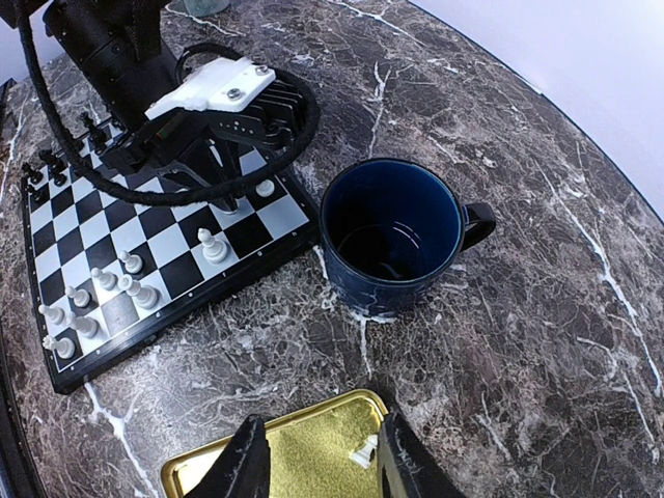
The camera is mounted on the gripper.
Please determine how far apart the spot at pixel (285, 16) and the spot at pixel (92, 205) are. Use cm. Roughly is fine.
40 cm

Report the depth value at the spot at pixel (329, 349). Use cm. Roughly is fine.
26 cm

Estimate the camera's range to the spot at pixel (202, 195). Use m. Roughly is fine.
0.17 m

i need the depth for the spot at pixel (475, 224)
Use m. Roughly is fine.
0.22 m

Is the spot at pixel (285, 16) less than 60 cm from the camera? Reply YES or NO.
YES

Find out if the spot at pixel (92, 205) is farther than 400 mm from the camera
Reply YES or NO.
NO

